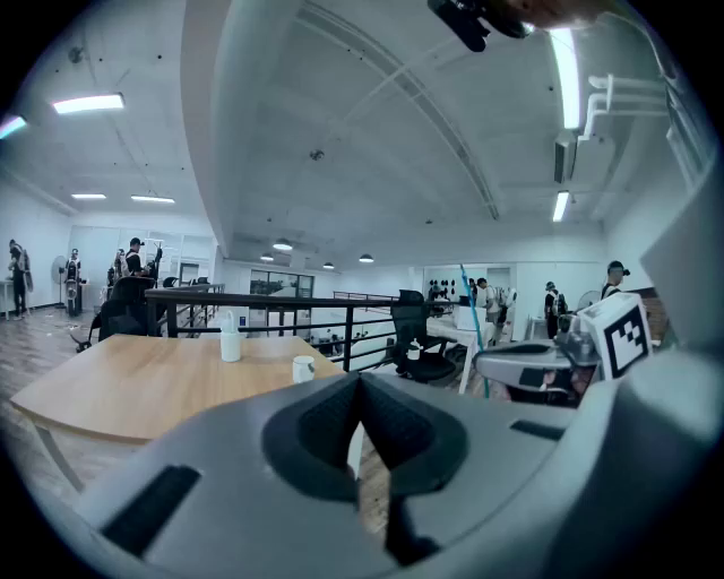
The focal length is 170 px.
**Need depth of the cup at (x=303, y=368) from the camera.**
1.7ft.

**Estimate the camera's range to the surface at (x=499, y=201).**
10.4ft.

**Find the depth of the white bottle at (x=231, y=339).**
2.0ft.

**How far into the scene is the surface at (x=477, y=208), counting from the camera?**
13.3ft.

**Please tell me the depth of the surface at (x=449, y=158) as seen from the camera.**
8.2ft.

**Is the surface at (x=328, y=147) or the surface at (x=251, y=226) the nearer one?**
The surface at (x=328, y=147).

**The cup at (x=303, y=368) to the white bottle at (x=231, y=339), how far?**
1.2ft.

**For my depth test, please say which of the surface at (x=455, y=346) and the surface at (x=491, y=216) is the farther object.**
The surface at (x=491, y=216).

